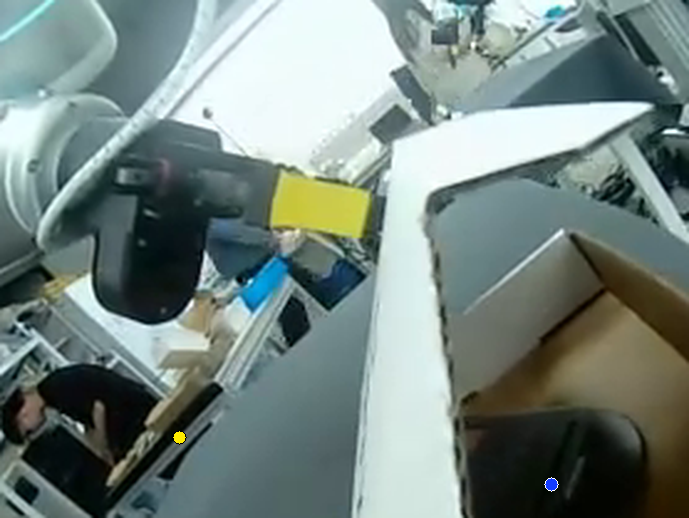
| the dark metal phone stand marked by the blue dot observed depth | 0.16 m |
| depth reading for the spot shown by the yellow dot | 1.46 m |
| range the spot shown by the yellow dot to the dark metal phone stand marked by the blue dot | 1.49 m |
